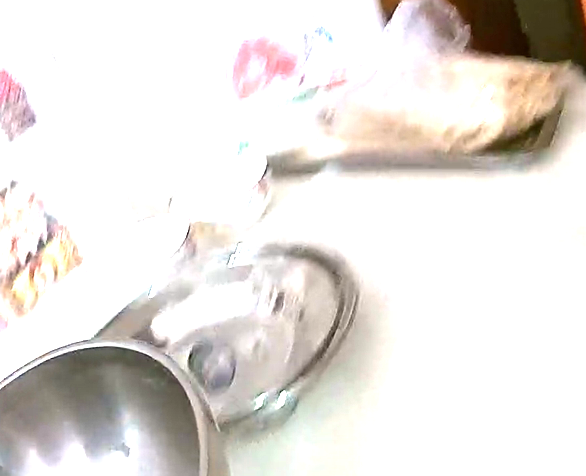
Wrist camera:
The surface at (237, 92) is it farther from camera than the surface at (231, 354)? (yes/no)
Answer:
yes
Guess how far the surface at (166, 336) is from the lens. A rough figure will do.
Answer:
36 cm
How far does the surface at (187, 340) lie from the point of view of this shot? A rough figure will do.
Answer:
36 cm
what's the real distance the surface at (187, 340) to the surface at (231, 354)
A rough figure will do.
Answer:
4 cm
